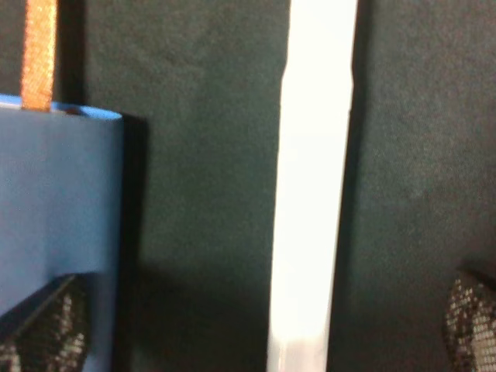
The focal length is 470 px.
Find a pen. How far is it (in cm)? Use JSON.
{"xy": [310, 194], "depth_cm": 11.8}
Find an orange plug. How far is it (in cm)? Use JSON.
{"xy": [39, 55], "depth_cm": 11.0}
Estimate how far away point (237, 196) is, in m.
0.13
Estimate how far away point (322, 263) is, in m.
0.12
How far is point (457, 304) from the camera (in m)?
0.12
